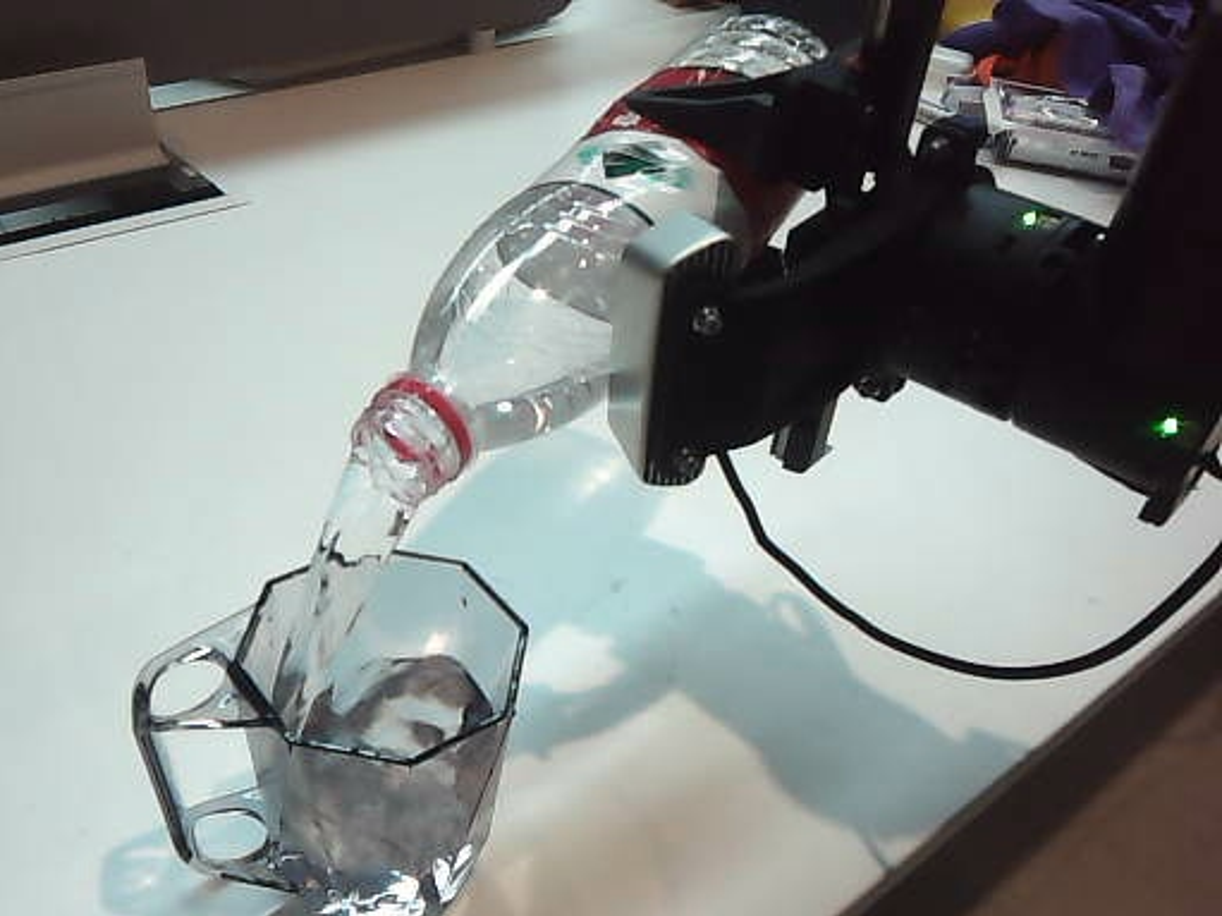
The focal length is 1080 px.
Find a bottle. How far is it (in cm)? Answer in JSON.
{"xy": [512, 336], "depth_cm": 29.6}
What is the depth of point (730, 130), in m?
0.309
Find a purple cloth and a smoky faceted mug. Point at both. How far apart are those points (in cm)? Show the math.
Purple cloth: at (1122, 49), depth ≈ 80.5 cm
Smoky faceted mug: at (364, 814), depth ≈ 29.6 cm
Gap across the image ≈ 68.3 cm
Depth gap = 80.5 - 29.6 = 50.9 cm
Straight-line distance = √(gap across the image² + depth gap²) = √(68.3² + 50.9²) = 85.2 cm
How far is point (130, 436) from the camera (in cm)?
51.4
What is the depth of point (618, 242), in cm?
29.7
